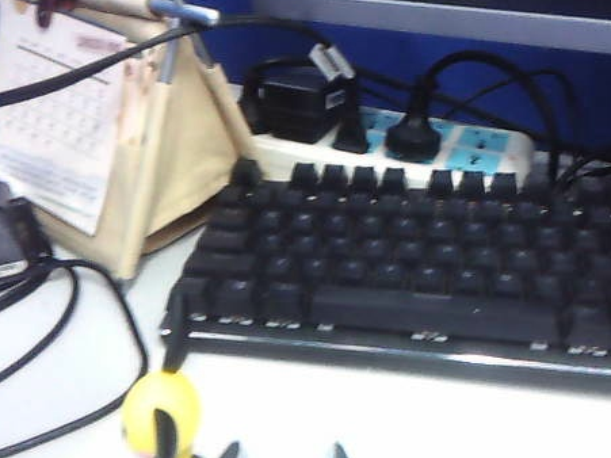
> Which is closer to where the photo was taken from, the spot at 568,250 or the doll located at 165,418?
The doll located at 165,418.
> camera to the spot at 442,309 distance pls
Approx. 28.2 cm.
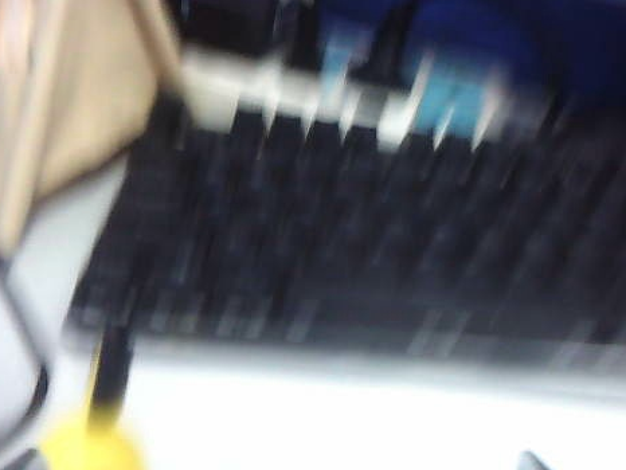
> Which is closer to where the photo was taken from, the spot at 597,117 or the spot at 247,404?
The spot at 247,404.
> camera to the spot at 507,159 distance pls
Approx. 28.3 cm.
